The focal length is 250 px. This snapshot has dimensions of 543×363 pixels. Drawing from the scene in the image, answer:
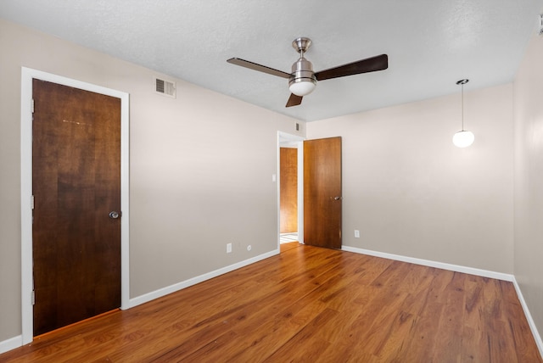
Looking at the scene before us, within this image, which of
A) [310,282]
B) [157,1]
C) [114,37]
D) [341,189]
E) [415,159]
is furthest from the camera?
[341,189]

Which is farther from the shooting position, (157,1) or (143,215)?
(143,215)

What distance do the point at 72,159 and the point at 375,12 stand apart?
2.64 meters

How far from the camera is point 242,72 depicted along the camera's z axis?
2.70 m

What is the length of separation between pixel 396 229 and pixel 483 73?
2.31 m

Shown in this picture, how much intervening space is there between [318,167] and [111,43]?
3.57m

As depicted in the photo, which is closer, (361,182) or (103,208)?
(103,208)

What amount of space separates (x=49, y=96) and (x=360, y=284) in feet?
11.8

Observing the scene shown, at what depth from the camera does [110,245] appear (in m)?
2.37

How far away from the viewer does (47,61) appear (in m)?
2.01

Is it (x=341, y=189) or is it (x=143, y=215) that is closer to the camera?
(x=143, y=215)

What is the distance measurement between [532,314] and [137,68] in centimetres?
424

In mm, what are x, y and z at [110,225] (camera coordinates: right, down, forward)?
(-1532, 416, 2375)

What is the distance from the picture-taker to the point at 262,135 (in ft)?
13.2

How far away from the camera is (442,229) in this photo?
3.54 metres

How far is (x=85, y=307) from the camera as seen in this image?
2.22 m

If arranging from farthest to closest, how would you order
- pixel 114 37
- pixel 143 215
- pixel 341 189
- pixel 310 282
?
pixel 341 189
pixel 310 282
pixel 143 215
pixel 114 37

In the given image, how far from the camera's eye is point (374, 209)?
4172 millimetres

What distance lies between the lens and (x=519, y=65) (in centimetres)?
255

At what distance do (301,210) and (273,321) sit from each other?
2.91 metres

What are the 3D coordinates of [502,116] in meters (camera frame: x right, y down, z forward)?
(2.87, -0.81, 3.10)

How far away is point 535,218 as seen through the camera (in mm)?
2004

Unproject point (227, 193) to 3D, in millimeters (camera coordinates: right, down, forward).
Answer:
(-605, 170, 3451)
